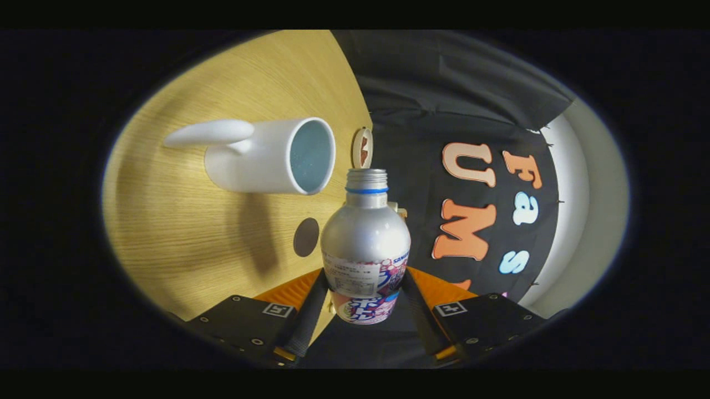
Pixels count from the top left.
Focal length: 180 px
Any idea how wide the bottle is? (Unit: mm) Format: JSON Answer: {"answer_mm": 62}
